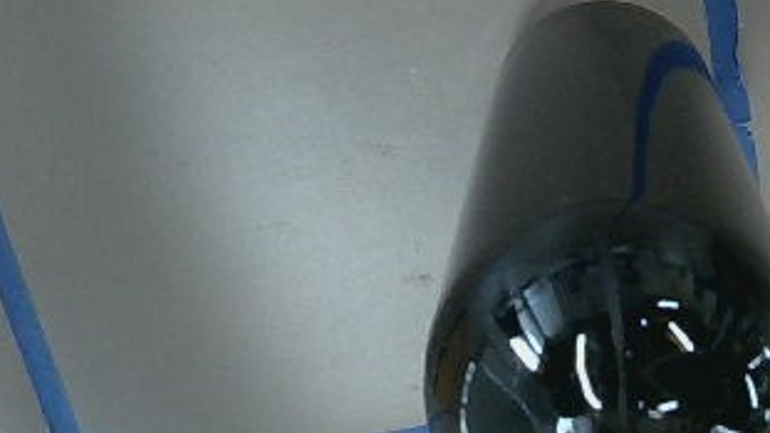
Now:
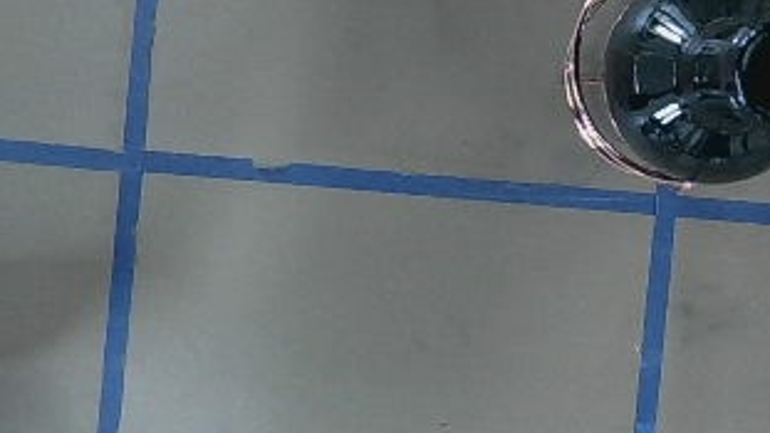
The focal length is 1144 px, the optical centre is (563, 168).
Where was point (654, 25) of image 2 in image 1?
out of view
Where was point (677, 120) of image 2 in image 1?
out of view
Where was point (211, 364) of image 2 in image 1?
out of view
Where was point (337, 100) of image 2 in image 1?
out of view
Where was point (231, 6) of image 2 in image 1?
out of view
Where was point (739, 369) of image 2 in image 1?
out of view
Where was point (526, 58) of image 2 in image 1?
out of view
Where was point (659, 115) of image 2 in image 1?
out of view
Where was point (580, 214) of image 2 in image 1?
out of view
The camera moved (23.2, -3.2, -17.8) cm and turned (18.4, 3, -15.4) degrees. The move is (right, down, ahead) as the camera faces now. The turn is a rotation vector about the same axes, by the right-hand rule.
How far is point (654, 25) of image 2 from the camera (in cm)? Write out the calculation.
Same point in image 1: out of view, so can't triangulate
Depth ≈ 36.3 cm
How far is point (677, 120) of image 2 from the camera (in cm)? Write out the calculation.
Same point in image 1: out of view, so can't triangulate
Depth ≈ 35.2 cm
